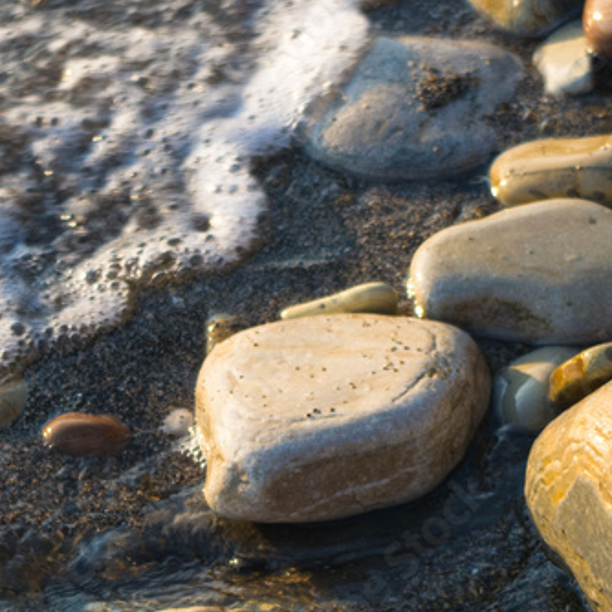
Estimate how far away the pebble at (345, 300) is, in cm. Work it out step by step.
Edge pixels: (280, 311), (397, 305)
Real size ~ 28.8 cm
Apparent size = sqrt((397 - 280)**2 + (311 - 305)**2) = 117 px
Focal length ~ 1300 px
Depth = focal length * real size / apparent size = 1300 * 28.8 / 117 = 320.0 cm
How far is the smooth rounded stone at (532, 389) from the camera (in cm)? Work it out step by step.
Edge pixels: (538, 347), (538, 431)
Real size ~ 19.5 cm
Apparent size = 431 - 347 = 84 px
Depth = focal length * real size / apparent size = 1300 * 19.5 / 84 = 301.8 cm
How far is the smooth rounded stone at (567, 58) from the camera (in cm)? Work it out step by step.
Edge pixels: (563, 24), (563, 96)
Real size ~ 20.9 cm
Apparent size = 96 - 24 = 72 px
Depth = focal length * real size / apparent size = 1300 * 20.9 / 72 = 377.4 cm
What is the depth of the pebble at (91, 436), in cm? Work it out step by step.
Edge pixels: (41, 434), (130, 434)
Real size ~ 21.0 cm
Apparent size = 130 - 41 = 89 px
Depth = focal length * real size / apparent size = 1300 * 21.0 / 89 = 306.7 cm
